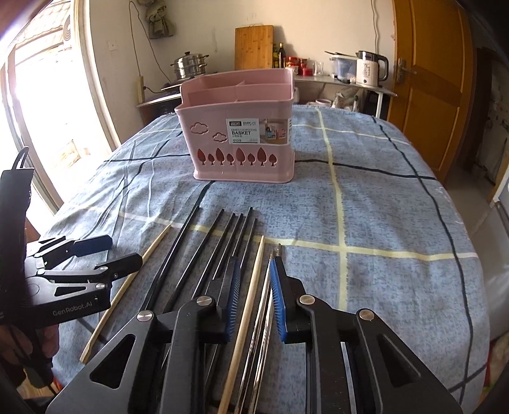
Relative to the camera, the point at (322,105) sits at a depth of 1252 millimetres.
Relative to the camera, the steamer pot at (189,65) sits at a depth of 1066 millimetres.
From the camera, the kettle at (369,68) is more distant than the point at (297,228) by 543 millimetres.
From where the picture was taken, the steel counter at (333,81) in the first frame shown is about 916 millimetres away.
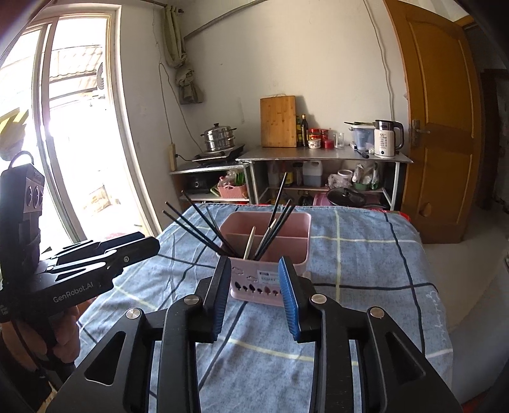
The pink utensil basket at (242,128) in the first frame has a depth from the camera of 211 millimetres.
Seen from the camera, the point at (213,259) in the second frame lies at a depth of 461 millimetres.
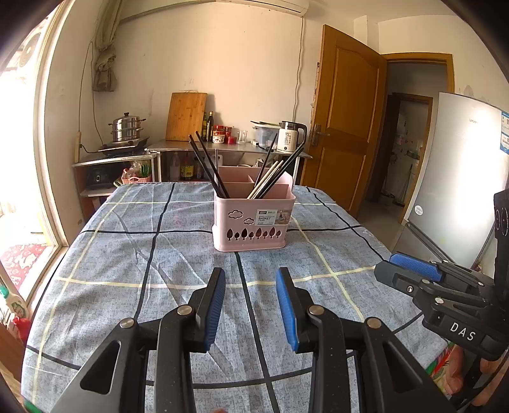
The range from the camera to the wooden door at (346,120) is 1373 millimetres.
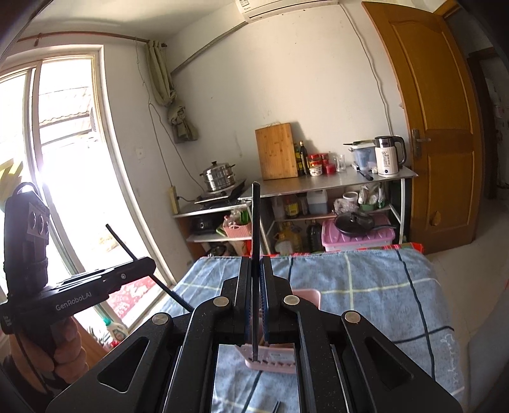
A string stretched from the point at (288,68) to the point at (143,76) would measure 1254 millimetres.
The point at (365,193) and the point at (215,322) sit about 1521 millimetres from each other.
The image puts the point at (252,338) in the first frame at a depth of 126 millimetres.
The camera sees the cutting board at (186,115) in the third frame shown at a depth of 1387 millimetres.
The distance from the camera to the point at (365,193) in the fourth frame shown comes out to 1302 millimetres.
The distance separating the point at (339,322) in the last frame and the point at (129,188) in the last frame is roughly 1532 millimetres.
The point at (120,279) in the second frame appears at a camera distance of 424 millimetres.
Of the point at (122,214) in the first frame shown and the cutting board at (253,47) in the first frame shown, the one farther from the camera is the cutting board at (253,47) in the first frame shown.
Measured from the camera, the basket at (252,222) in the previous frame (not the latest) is 358 millimetres away.
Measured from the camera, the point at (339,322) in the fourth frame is 67 millimetres away.
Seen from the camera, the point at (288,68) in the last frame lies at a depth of 1234 millimetres.
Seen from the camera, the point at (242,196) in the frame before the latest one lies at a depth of 369 millimetres.
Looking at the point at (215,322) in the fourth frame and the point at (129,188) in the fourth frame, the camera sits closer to the point at (215,322) in the fourth frame.
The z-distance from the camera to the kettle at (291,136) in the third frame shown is 1280 millimetres.
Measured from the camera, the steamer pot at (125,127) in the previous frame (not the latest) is 1084 millimetres away.
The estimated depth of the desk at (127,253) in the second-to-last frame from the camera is 314 millimetres.
